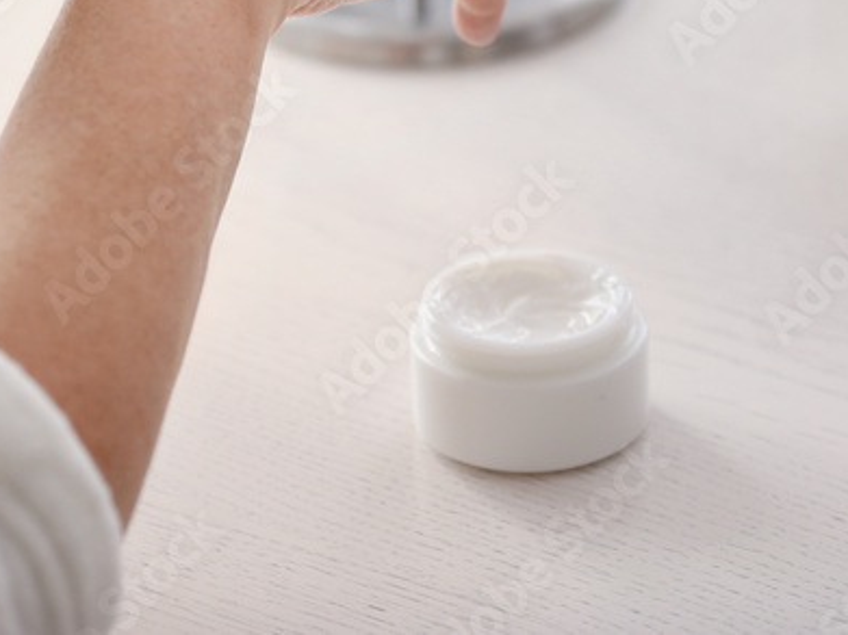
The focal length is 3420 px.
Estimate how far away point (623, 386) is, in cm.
84.5
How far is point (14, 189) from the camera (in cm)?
77.3
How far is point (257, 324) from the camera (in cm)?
91.0
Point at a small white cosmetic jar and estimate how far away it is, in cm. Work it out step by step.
Pixel: (528, 363)
Endpoints: (413, 365), (645, 360)
Size in pixels = √((645 − 413)² + (365 − 360)²) = 232 px
Physical size ≈ 5.7 cm
Distance = focal length × physical size ÷ size in pixels = 3420 × 5.7 ÷ 232 = 84.0 cm
